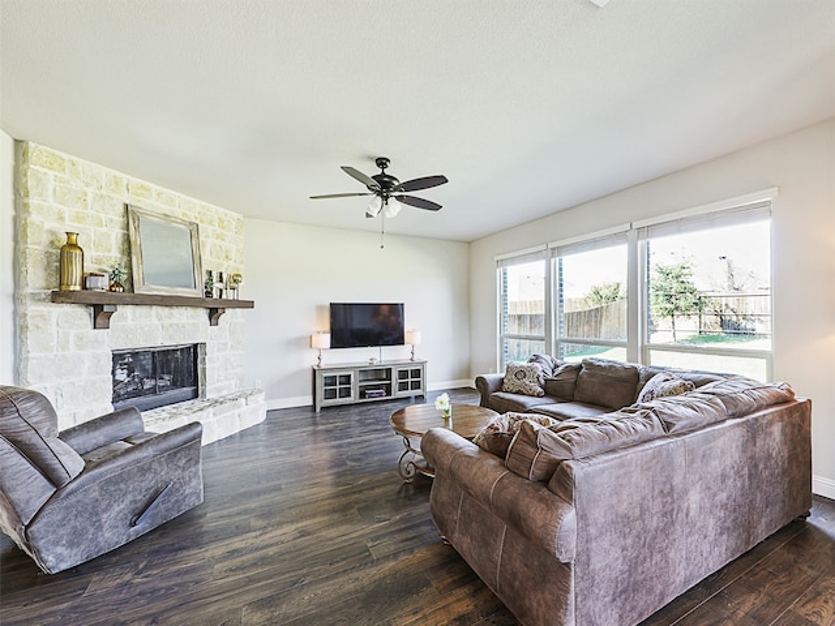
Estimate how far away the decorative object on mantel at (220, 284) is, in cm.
443.0
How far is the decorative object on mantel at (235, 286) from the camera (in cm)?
462.1
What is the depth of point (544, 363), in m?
4.367
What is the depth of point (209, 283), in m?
4.309
